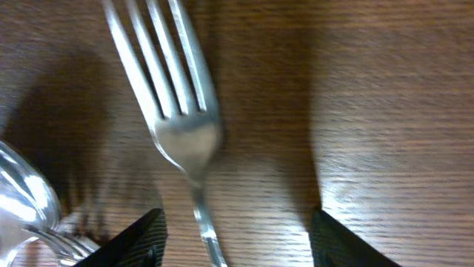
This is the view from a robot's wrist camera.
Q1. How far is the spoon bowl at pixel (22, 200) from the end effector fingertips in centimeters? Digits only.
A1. 7.9

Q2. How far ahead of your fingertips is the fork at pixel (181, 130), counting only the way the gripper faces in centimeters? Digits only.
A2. 0.6

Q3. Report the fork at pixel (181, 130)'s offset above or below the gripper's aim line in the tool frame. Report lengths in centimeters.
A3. up: 3.6

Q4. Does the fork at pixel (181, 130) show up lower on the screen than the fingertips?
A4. no

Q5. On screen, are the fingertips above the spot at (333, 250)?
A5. yes

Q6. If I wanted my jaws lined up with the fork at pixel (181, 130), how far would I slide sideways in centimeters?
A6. left: 1.9

